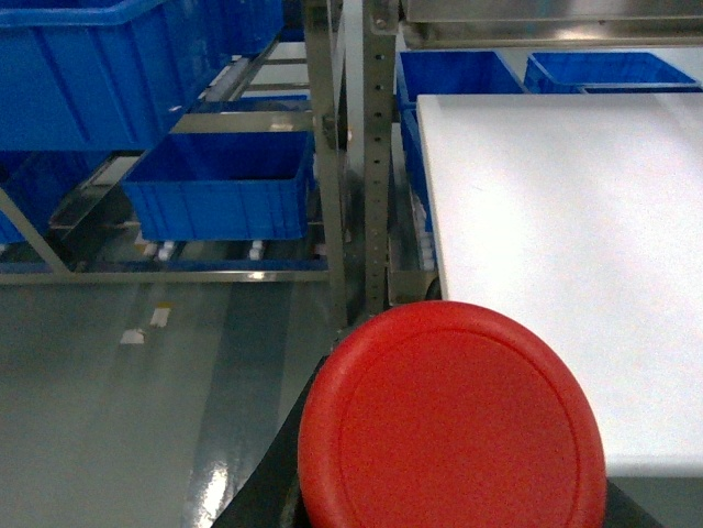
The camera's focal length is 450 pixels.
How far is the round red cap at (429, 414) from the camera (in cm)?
6.5
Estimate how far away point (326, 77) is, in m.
0.683
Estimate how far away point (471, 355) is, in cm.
6.6
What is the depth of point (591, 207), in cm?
47.8
